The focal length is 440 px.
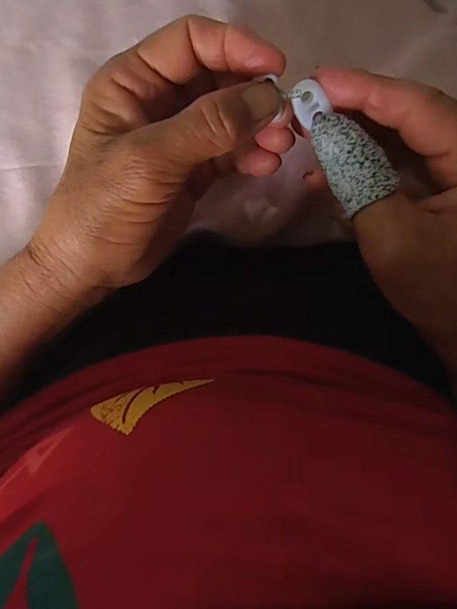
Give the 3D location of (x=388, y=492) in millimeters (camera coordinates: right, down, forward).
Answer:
(55, 63, 160)

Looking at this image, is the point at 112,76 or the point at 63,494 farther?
the point at 112,76

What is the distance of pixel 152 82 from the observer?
0.175 metres

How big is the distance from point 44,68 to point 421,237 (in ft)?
0.733

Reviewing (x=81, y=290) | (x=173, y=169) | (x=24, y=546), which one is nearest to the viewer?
(x=24, y=546)

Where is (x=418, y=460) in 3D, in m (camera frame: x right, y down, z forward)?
(0.073, 0.058, 0.177)

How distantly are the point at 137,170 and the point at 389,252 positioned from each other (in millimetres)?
103

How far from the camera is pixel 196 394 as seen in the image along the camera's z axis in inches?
7.12

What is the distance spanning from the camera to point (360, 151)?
0.170 metres

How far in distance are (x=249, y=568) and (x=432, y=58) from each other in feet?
0.878

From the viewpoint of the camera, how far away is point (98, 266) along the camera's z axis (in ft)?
0.609

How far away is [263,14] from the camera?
240 mm

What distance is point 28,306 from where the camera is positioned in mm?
197

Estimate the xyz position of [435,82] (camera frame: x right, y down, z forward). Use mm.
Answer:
(121, -130, 246)

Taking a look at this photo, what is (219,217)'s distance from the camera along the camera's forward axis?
0.835 ft

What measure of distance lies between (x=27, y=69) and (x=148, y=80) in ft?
0.378

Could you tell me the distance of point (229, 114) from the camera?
161 mm

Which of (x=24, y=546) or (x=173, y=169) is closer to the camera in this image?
(x=24, y=546)

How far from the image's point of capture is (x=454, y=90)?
0.246 m

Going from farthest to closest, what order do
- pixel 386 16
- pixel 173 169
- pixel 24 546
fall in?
pixel 386 16 → pixel 173 169 → pixel 24 546

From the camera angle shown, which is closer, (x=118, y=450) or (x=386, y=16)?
(x=118, y=450)

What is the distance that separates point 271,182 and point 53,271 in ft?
0.432

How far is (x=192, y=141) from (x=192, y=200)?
6.6 centimetres
